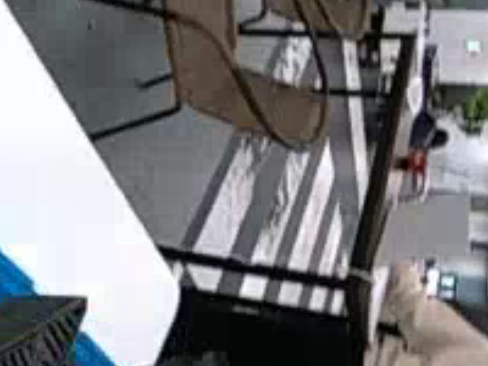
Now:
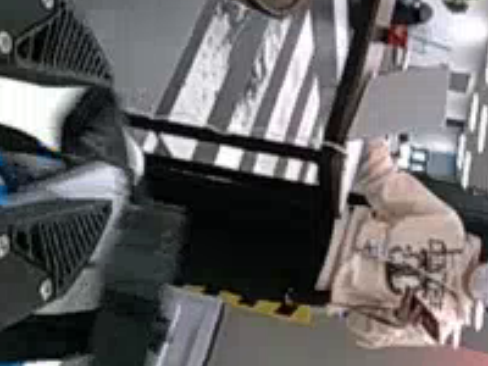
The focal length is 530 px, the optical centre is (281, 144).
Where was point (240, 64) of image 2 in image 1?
[263, 193]
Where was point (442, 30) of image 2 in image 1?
[460, 153]
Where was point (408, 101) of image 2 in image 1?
[432, 229]
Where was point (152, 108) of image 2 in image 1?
[178, 239]
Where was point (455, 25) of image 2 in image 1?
[472, 148]
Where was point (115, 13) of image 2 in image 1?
[149, 150]
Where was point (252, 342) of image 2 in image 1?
out of view
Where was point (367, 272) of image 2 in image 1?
out of view
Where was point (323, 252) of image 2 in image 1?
out of view
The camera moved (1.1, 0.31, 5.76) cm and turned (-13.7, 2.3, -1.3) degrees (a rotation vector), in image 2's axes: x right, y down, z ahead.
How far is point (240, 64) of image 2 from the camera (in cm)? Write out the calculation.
Same point in image 1: (263, 193)
Lens distortion: small
Without the rotation = (263, 193) rotated by (13.7, -2.3, 1.3) degrees = (242, 65)
Disparity in x = 242 - 240 = 2 px, too small to triangulate
Estimated depth ≈ 332.7 cm
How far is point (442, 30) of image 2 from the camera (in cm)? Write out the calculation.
Same point in image 1: (460, 153)
Lens distortion: small
Without the rotation = (460, 153) rotated by (13.7, -2.3, 1.3) degrees = (442, 29)
Disparity in y = 29 - 30 = -1 px, too small to triangulate
Estimated depth ≈ 918.2 cm
